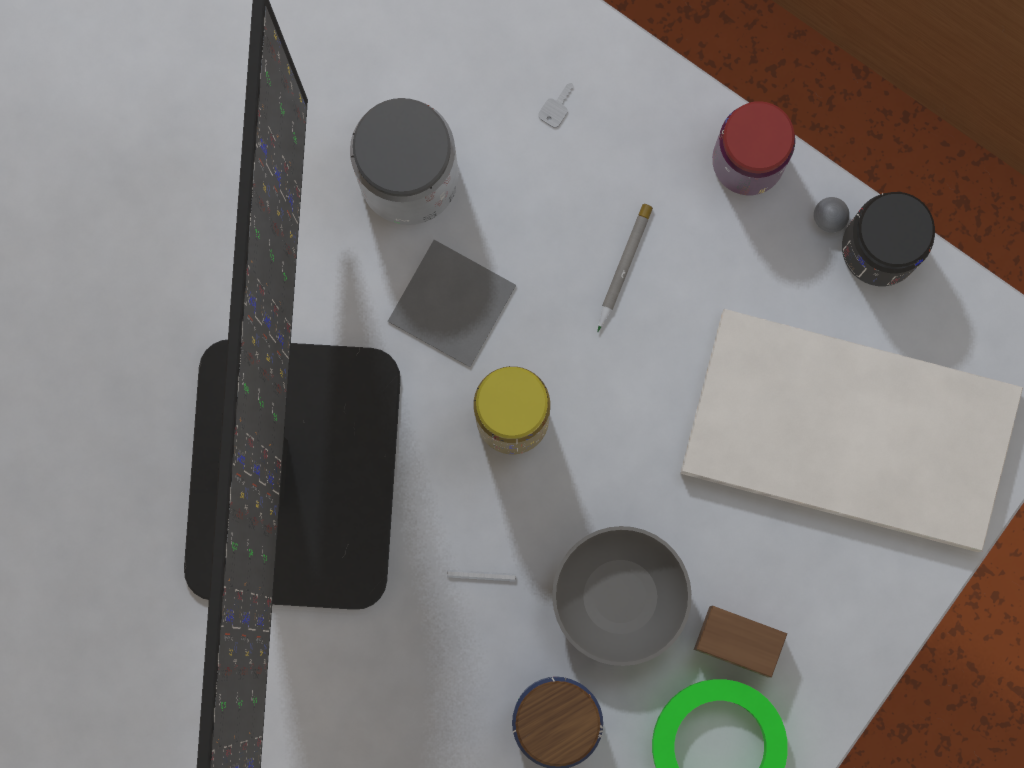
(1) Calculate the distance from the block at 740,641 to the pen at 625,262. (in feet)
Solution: 1.1 ft.
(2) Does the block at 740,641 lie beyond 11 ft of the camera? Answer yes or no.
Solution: No.
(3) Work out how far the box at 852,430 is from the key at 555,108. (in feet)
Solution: 1.2 ft.
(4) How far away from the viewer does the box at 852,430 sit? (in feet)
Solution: 7.5 ft.
